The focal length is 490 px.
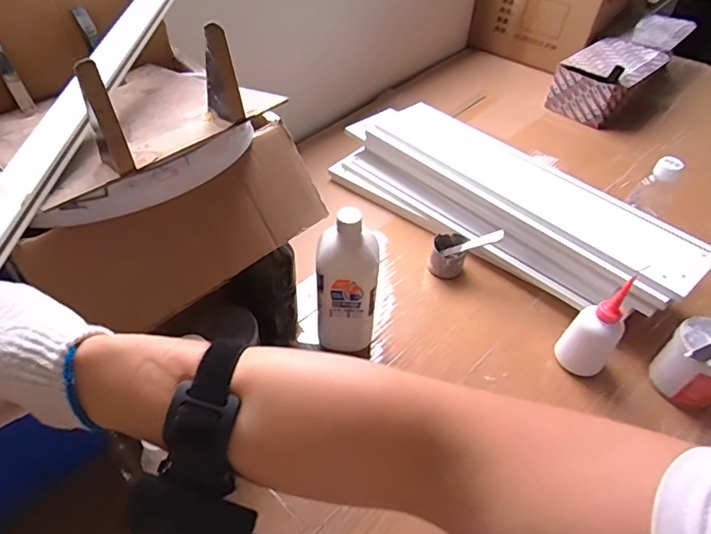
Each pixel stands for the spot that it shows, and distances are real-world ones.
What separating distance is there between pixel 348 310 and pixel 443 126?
519mm

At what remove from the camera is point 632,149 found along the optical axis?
4.032ft

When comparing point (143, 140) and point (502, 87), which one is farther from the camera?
point (502, 87)

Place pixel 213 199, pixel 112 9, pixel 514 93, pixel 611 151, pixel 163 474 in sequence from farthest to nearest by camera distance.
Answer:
pixel 514 93 → pixel 611 151 → pixel 112 9 → pixel 213 199 → pixel 163 474

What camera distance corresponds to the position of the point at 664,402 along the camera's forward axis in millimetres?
683

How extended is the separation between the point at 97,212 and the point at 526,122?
4.069ft

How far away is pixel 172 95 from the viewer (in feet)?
1.90

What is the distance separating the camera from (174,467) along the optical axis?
257mm

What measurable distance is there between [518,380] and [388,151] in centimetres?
49.5

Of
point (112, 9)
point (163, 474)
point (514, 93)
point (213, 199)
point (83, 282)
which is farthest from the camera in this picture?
point (514, 93)

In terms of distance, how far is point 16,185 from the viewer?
397 millimetres

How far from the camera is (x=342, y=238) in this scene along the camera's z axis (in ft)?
1.90

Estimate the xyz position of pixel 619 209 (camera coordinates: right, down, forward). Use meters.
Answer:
(0.408, -0.088, 0.796)

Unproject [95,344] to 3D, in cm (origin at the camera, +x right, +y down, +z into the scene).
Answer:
(-14.5, 4.3, 25.7)

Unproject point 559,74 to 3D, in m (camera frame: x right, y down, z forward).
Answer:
(0.532, -0.507, 1.342)

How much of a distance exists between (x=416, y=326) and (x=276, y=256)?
0.806ft

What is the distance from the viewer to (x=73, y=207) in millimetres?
439

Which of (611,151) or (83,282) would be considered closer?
(83,282)

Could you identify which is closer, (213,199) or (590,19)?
(213,199)

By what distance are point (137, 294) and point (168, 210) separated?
0.09m

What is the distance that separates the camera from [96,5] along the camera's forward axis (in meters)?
0.63

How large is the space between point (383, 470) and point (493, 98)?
1.35 m

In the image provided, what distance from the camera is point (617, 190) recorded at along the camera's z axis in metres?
1.11
